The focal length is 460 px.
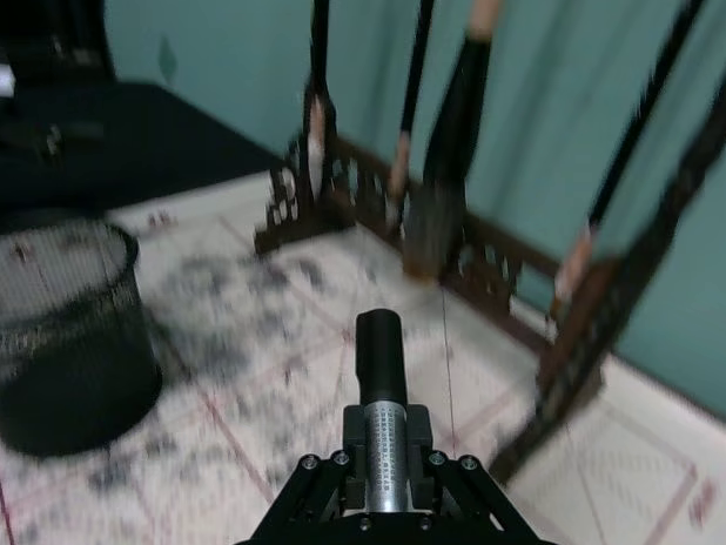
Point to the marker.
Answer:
(382, 355)

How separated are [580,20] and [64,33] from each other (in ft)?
2.792

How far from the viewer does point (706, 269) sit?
0.789 feet

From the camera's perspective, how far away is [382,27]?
310 mm

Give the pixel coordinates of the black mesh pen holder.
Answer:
(61,331)

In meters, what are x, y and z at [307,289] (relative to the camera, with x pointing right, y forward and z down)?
(-0.032, 0.267, 0.010)

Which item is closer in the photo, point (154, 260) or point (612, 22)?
point (612, 22)

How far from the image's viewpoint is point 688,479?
0.198 m

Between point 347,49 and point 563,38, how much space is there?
158 mm

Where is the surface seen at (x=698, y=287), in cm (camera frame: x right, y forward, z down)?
(18.0, 24.6, 0.8)

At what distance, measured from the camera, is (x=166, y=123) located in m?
0.466

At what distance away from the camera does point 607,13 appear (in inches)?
8.71

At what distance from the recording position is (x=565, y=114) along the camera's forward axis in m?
0.253

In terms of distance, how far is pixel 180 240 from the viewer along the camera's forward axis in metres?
0.292

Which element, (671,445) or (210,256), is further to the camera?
(210,256)

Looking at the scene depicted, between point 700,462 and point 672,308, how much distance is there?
88mm

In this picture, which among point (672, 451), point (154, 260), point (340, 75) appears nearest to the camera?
point (672, 451)

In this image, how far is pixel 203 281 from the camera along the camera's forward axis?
0.267 metres
